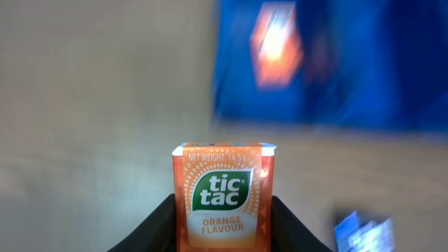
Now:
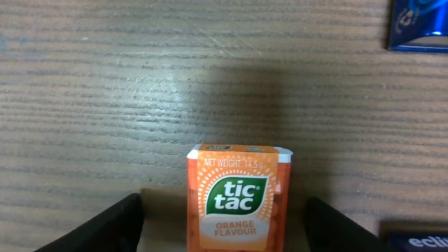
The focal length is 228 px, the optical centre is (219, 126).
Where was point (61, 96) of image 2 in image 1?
out of view
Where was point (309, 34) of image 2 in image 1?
out of view
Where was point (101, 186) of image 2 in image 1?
out of view
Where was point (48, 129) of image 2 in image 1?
out of view
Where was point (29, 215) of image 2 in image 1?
out of view
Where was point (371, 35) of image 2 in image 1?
out of view
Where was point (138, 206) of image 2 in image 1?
on the gripper
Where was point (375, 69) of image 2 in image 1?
out of view
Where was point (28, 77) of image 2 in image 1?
out of view
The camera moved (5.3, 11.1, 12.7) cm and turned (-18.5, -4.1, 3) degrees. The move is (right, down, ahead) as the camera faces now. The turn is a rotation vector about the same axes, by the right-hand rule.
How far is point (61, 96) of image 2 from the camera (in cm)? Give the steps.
Match in image 1: out of view, so can't triangulate
Depth ≈ 9.6 cm
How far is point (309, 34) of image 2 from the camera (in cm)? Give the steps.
Match in image 1: out of view, so can't triangulate
Depth ≈ 9.3 cm
